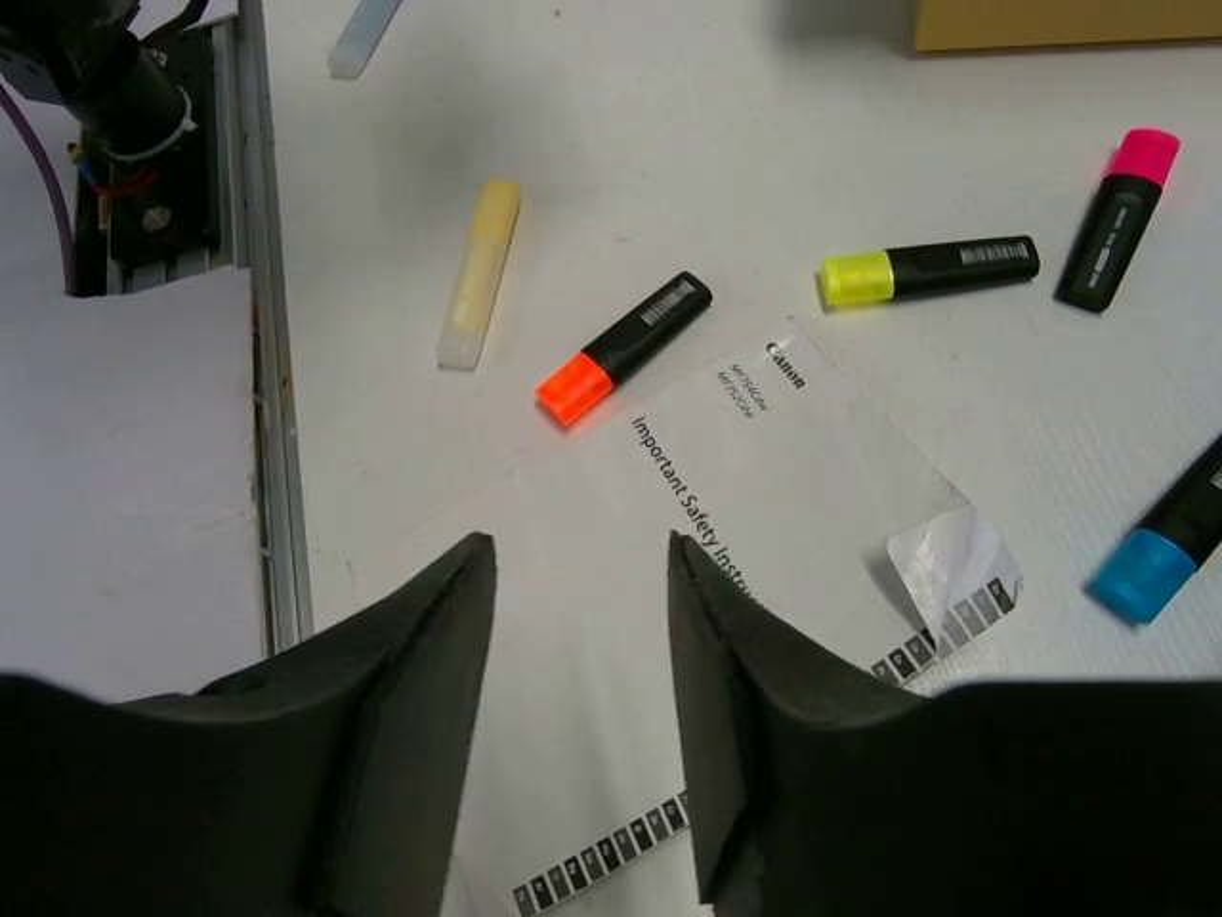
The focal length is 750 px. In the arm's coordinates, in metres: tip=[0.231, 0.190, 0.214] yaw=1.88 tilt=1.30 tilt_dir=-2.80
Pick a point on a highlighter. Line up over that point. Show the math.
Highlighter: at (604, 363)
Going straight down, the gripper lands at: (656, 686)
Error right in the picture: about -0.022 m
Error up in the picture: about 0.157 m
Picture right, in the arm's axes = (cos(yaw), sin(yaw)) = (cos(1.88), sin(1.88)) = (-0.304, 0.953)
Picture up, in the arm's axes = (-sin(yaw), cos(yaw)) = (-0.953, -0.304)
Move = error right * picture right + error up * picture up = -0.022 * (-0.304, 0.953) + 0.157 * (-0.953, -0.304) = (-0.143, -0.069) m
Target = tip + move = (0.231, 0.190) + (-0.143, -0.069) = (0.088, 0.121) m
Length of the move = sqrt((-0.143)^2 + (-0.069)^2) = 0.159 m
Lined up to begin with (within 0.02 m)? 0.159 >= 0.02, so no
